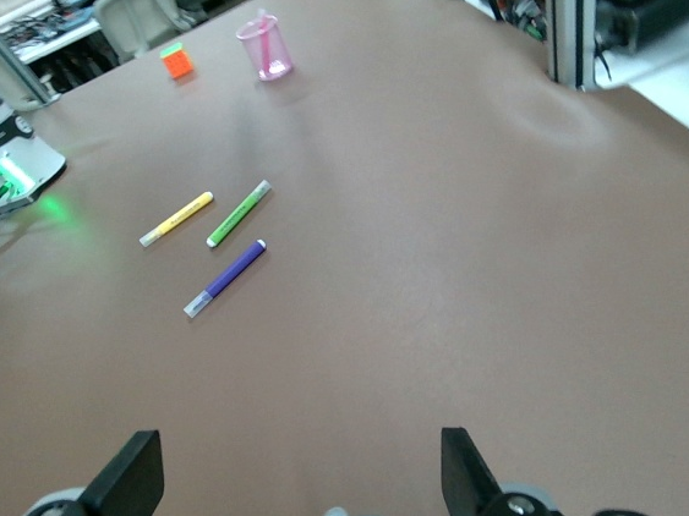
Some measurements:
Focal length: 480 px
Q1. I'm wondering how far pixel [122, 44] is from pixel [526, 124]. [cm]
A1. 230.4

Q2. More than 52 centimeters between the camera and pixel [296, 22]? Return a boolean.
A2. True

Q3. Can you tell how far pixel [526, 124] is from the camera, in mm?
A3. 609

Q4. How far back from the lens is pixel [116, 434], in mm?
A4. 487

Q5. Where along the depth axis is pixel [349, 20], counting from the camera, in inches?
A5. 43.0

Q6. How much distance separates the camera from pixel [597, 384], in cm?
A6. 36.4

